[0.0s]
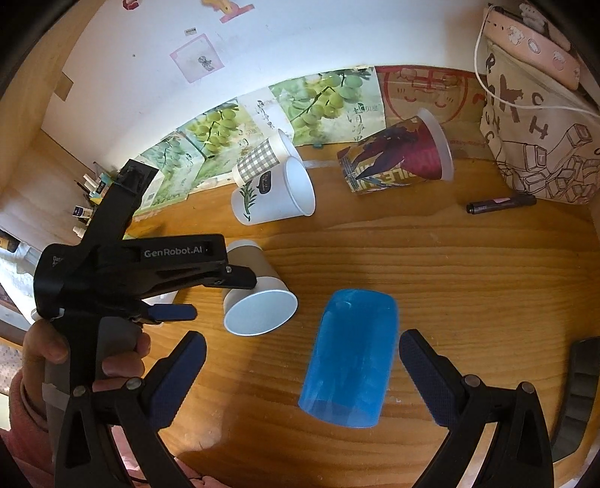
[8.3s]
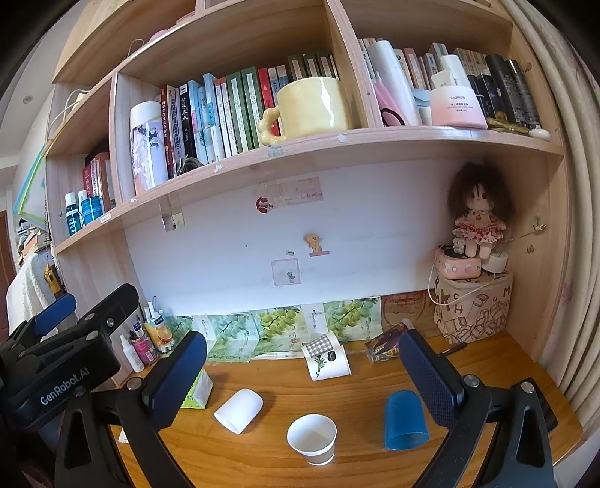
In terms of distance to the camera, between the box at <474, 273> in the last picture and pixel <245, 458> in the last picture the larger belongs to the box at <474, 273> in the last picture.
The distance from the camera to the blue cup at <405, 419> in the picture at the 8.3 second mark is 0.27 m.
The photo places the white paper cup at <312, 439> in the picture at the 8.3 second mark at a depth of 0.28 m.
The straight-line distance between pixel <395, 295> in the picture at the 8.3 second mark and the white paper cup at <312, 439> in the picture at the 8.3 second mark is 0.43 m.
